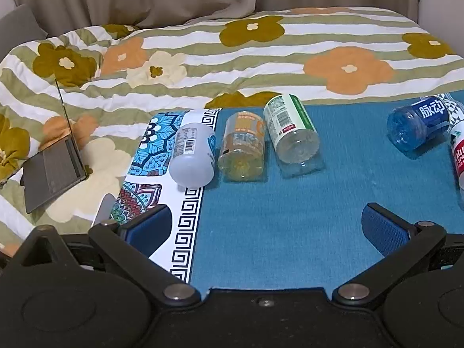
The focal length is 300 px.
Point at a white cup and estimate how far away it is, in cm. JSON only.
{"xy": [192, 153], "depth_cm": 36.4}
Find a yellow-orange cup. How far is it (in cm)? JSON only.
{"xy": [242, 146], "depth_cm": 36.8}
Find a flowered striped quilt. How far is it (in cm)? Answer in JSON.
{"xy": [273, 55], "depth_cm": 99.3}
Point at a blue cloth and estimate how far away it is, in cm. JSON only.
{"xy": [281, 221], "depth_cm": 34.9}
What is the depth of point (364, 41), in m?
1.021
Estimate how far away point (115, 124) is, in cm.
83.6
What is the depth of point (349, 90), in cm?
83.1
